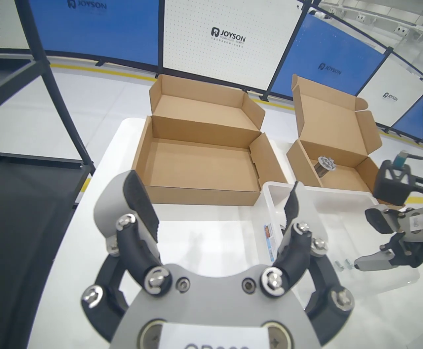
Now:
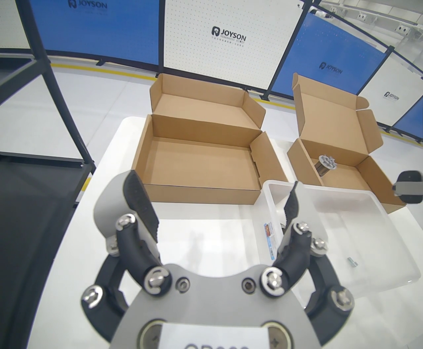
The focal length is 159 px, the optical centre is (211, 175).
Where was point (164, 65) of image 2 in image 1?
[164, 66]
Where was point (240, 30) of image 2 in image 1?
[239, 31]
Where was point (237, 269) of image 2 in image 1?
[237, 269]
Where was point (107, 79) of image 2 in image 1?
[107, 80]
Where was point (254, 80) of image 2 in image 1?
[254, 81]
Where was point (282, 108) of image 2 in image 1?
[281, 108]
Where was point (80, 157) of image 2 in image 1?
[80, 158]
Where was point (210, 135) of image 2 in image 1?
[209, 136]
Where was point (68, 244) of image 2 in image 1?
[68, 245]
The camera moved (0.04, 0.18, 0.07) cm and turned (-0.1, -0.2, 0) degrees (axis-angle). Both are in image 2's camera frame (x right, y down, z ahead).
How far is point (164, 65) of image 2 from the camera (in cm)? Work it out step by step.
In image 1: (164, 66)
Lens distortion: small
Without the rotation = (164, 66) rotated by (0.1, 0.2, 0) degrees = (165, 66)
Shift in x = 165 - 164 = 1 px, too small to triangulate
Depth by eye: about 172.3 cm
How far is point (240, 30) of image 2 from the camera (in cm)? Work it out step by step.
In image 1: (239, 31)
Lens distortion: too large to triangulate
Depth by eye: about 156.3 cm
